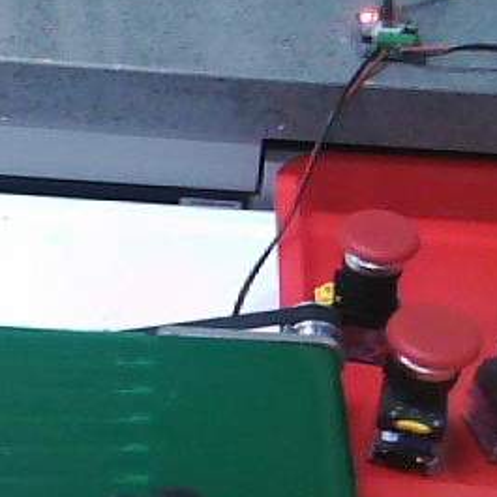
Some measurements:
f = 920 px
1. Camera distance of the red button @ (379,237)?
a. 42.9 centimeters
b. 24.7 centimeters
a. 42.9 centimeters
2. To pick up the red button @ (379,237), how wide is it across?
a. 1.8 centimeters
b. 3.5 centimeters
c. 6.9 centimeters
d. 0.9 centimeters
b. 3.5 centimeters
